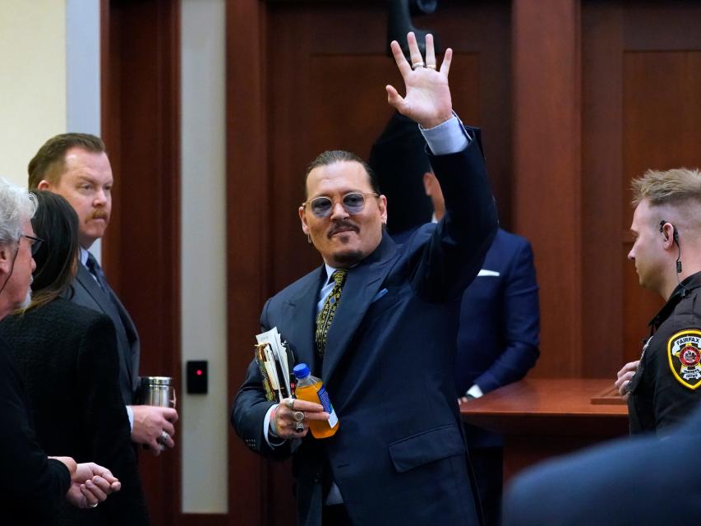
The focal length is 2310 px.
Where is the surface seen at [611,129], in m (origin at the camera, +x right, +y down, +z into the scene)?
(1.09, -0.56, 9.68)

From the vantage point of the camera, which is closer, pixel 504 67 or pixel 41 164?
pixel 41 164

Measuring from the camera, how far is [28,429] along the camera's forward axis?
14.6ft

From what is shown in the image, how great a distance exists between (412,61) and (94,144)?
2.09m

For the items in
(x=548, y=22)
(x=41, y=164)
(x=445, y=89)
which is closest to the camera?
(x=445, y=89)

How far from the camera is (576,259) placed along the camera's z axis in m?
9.49

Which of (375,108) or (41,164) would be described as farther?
(375,108)

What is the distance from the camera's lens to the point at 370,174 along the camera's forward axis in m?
5.97

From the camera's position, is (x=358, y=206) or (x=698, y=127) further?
(x=698, y=127)

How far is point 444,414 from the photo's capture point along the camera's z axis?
5438mm

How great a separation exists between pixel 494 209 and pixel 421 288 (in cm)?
40

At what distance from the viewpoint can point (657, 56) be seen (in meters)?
9.64

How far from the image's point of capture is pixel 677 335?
508 centimetres

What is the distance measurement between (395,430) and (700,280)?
79 centimetres

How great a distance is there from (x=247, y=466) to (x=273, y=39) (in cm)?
186

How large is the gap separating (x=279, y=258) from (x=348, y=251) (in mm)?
4330

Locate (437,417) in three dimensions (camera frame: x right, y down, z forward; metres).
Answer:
(0.20, 0.36, 5.41)

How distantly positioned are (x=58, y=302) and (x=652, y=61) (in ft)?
15.8

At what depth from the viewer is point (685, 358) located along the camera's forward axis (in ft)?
16.4

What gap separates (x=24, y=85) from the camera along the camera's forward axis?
8.38m

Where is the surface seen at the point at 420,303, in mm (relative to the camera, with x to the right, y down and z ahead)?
(167, 97, 5501)

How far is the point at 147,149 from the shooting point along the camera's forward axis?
9786 mm

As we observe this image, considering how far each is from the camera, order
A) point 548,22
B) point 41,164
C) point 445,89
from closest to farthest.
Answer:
point 445,89 < point 41,164 < point 548,22
